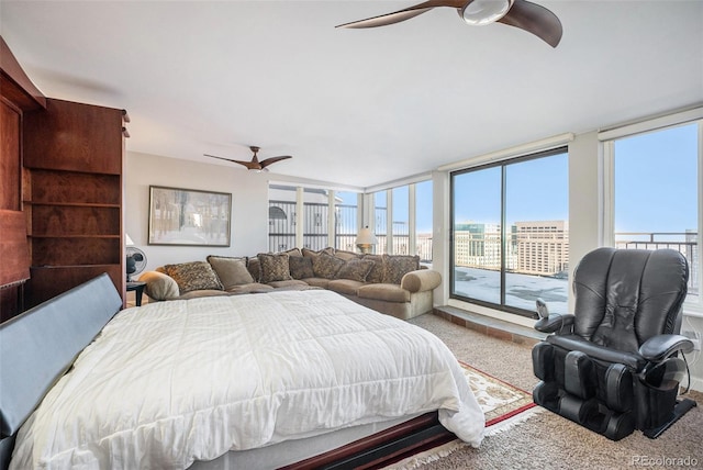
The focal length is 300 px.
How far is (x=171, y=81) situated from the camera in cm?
228

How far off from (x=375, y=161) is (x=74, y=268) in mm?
3636

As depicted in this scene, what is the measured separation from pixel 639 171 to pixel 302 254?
468cm

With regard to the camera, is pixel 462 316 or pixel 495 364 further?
pixel 462 316

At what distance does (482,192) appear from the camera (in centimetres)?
452

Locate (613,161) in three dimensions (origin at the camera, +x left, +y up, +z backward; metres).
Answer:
(-2.69, 0.75, -3.12)

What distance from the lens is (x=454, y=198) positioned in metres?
4.93

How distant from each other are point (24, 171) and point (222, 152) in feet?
6.88

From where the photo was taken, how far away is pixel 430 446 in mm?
1678

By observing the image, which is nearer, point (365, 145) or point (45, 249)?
point (45, 249)

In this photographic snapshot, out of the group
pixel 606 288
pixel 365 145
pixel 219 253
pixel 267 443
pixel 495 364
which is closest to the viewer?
pixel 267 443

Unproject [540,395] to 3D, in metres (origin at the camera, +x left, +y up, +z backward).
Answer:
(-1.38, -1.18, -2.22)

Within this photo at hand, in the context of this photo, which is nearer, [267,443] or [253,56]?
[267,443]

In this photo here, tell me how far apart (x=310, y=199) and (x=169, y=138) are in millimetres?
2993

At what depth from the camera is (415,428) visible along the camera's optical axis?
161 cm

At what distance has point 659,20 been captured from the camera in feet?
5.19

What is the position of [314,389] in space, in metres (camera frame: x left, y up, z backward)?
(0.16, -0.66, -1.31)

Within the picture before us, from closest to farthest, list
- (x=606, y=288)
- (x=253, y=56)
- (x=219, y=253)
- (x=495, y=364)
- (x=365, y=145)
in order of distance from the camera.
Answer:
(x=253, y=56)
(x=606, y=288)
(x=495, y=364)
(x=365, y=145)
(x=219, y=253)

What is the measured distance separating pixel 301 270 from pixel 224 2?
165 inches

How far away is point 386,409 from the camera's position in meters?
1.48

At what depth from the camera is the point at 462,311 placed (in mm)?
4578

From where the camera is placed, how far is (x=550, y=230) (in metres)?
3.71

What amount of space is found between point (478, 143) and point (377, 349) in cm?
307
